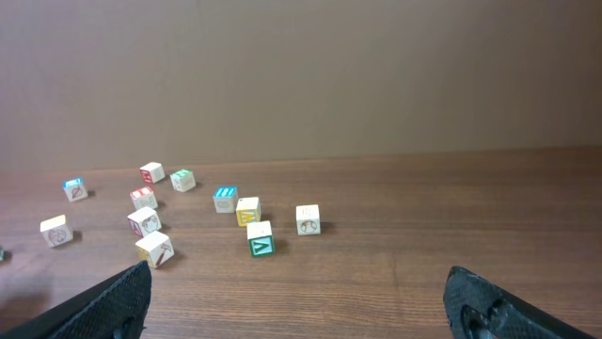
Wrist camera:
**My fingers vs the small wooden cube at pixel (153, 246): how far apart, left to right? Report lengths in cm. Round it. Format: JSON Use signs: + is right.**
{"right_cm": -18}

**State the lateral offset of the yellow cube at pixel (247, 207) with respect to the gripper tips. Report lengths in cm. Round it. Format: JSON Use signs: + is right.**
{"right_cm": -7}

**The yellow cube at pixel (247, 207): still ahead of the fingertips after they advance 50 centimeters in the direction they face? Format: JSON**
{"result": false}

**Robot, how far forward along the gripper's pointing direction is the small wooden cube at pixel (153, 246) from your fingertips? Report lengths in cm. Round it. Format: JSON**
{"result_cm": 22}

